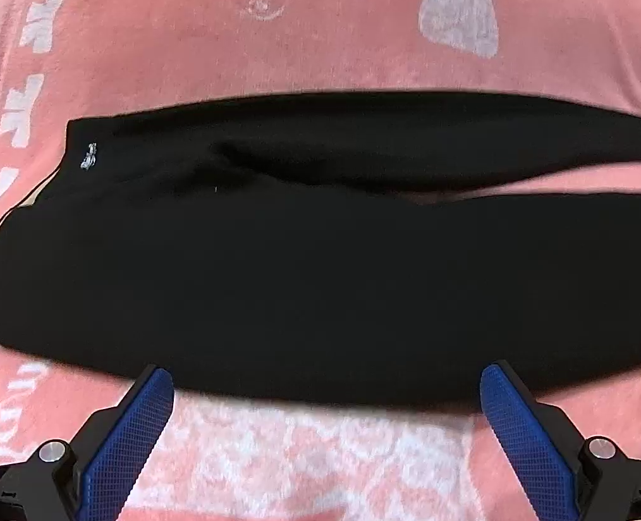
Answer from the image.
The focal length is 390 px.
Is it the case that the spot at pixel (494, 351) lies farther from the camera than the spot at pixel (195, 473)?
A) Yes B) No
Answer: A
Is it the case that the spot at pixel (573, 315) lies farther from the camera than the spot at pixel (469, 457)?
A) No B) Yes
Answer: B
Is it the case that the spot at pixel (365, 160) lies farther from the camera than the spot at pixel (392, 126)?
A) Yes B) No
Answer: B
the spot at pixel (605, 1) further than 20cm from cam
A) Yes B) No
Answer: A
